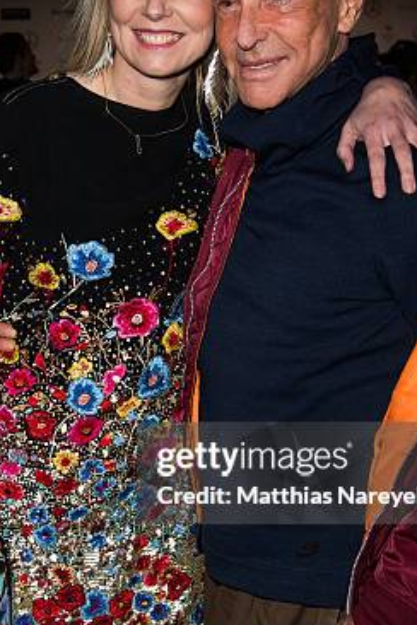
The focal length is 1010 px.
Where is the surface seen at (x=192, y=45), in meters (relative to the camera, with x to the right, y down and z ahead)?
(-0.03, -0.44, 1.64)

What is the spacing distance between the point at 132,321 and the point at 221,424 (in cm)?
23

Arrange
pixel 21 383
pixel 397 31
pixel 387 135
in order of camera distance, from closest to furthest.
pixel 387 135
pixel 21 383
pixel 397 31

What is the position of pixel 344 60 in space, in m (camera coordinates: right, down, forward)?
(0.20, -0.38, 1.50)

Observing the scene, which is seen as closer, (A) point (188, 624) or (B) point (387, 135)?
(B) point (387, 135)

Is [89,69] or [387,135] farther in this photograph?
[89,69]

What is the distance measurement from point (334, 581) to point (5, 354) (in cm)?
61

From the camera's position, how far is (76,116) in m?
1.64

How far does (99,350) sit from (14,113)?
412 millimetres

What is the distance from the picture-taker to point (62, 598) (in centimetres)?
169

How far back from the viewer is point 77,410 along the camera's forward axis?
63.6 inches

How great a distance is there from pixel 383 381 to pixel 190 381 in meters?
0.33

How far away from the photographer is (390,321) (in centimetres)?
140

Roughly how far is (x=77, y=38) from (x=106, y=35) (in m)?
0.06

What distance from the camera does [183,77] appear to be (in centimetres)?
172

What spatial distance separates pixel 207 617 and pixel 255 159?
2.52 ft

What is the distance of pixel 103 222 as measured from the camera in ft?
5.28

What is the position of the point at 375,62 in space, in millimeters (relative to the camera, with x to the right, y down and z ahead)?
(267, -401, 1607)

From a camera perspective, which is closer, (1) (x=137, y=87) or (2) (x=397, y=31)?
(1) (x=137, y=87)

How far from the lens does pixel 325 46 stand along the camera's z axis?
147 centimetres

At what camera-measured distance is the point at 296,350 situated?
4.68 ft

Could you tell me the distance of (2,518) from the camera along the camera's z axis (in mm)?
1655

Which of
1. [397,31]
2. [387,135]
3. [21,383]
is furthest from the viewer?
[397,31]
